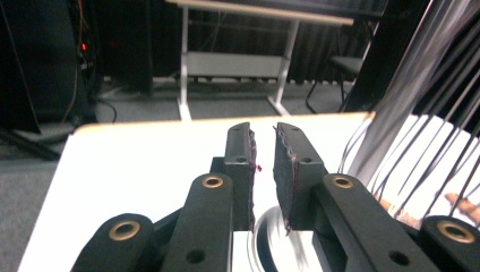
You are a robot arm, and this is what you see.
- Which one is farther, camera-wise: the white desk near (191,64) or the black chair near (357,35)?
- The black chair.
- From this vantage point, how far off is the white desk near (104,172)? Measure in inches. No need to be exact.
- 12 inches.
